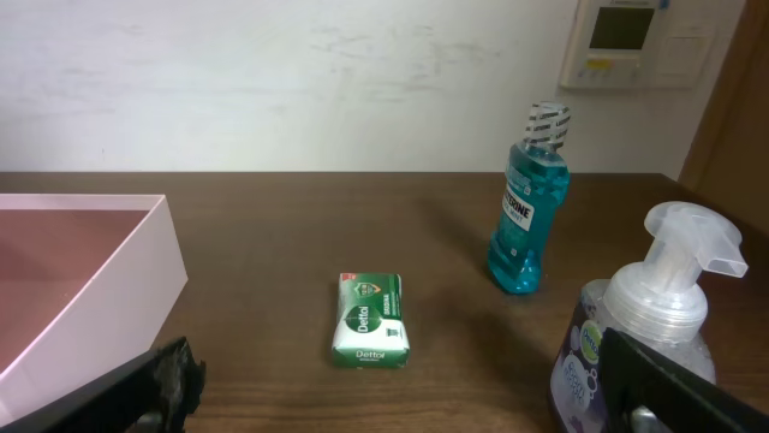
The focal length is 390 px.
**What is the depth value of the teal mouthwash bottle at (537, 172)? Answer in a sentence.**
The z-distance from the camera to the teal mouthwash bottle at (537, 172) is 32.8 centimeters.

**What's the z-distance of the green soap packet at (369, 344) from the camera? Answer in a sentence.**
Looking through the camera, the green soap packet at (369, 344) is about 28.5 centimeters away.

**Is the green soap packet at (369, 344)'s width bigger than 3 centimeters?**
yep

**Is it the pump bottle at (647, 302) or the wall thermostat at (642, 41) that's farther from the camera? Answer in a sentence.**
Between the pump bottle at (647, 302) and the wall thermostat at (642, 41), the more distant from the lens is the wall thermostat.

